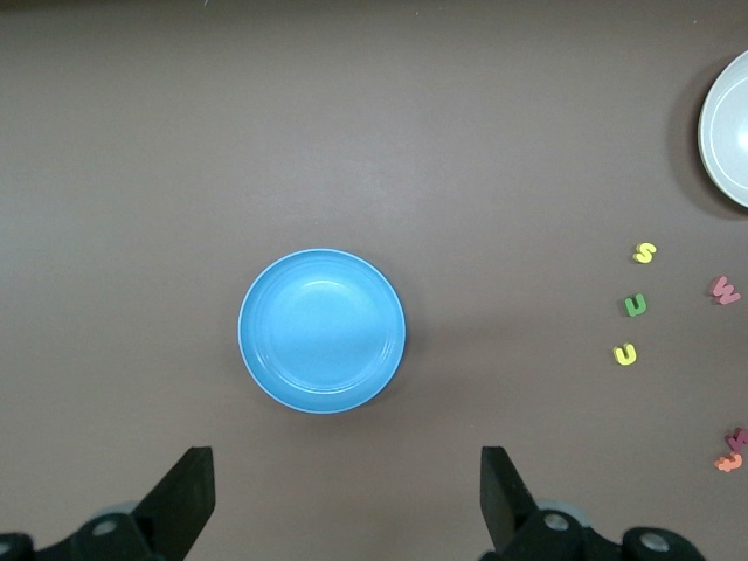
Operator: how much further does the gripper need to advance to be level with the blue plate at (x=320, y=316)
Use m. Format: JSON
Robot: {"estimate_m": 0.388}
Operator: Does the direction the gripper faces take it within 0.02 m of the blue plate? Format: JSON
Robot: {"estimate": false}
